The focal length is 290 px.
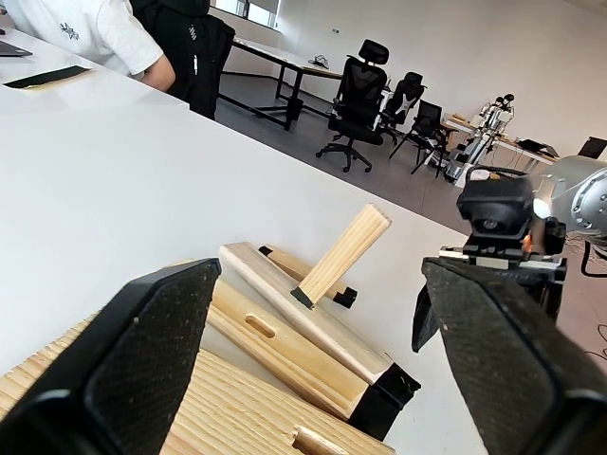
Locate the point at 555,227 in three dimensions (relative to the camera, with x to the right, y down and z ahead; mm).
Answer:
(193, -15, 230)

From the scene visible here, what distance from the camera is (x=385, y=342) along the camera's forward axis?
0.31 meters

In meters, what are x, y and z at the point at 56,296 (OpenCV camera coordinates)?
(-0.208, 0.040, 0.233)

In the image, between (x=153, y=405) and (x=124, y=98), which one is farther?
(x=124, y=98)

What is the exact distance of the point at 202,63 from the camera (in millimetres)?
1158

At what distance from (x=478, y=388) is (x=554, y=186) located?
0.26m

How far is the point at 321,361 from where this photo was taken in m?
0.24

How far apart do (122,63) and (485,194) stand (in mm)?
1091

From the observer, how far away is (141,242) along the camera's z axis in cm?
30.8

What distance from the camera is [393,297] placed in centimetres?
37.5

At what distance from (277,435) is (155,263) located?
202 millimetres

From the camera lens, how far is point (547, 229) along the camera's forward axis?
0.758 feet

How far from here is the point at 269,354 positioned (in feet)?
0.77

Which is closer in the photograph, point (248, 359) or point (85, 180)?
point (248, 359)

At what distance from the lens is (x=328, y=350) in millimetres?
258

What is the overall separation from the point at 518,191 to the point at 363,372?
0.18 m

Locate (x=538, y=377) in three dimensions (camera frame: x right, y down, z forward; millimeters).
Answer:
(38, 22, 49)

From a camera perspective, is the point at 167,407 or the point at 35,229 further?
the point at 35,229

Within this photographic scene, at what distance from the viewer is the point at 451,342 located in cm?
7.8

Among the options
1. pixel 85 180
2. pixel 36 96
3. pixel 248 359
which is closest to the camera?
pixel 248 359

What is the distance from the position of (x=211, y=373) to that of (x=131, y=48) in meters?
1.02

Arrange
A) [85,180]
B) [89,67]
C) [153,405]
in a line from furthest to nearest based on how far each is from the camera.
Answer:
[89,67] > [85,180] > [153,405]

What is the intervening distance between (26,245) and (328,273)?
278 millimetres
